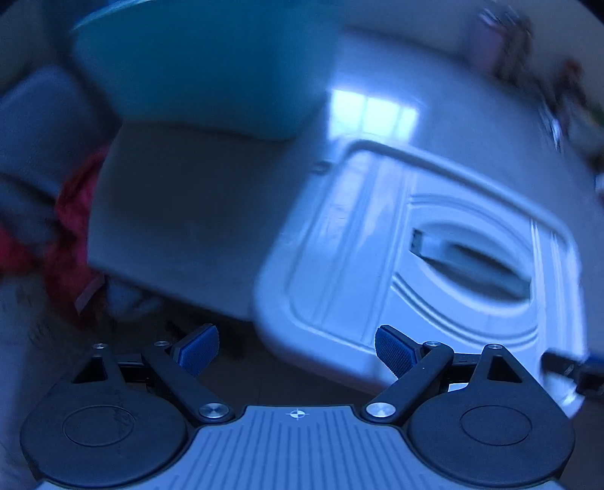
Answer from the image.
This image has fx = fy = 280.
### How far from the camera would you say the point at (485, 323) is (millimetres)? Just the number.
167

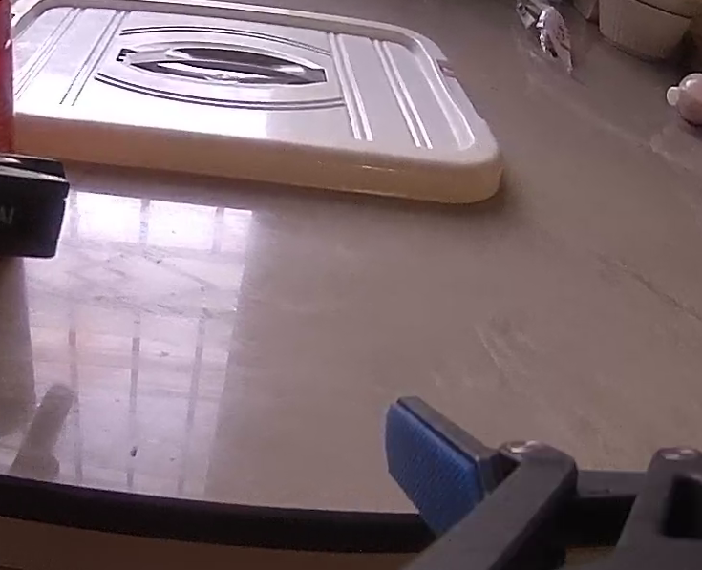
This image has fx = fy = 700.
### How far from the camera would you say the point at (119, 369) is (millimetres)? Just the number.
225

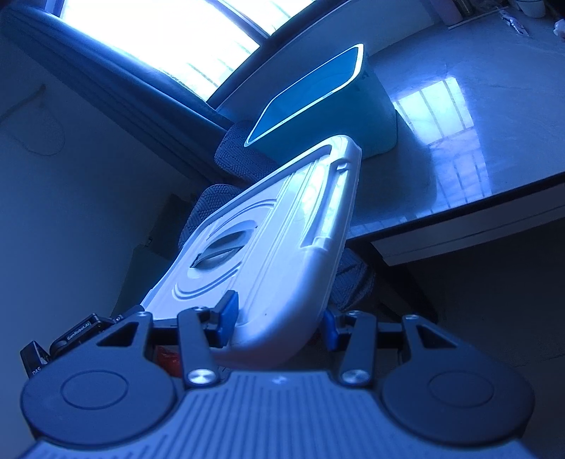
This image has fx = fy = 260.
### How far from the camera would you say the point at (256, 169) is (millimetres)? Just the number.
1112

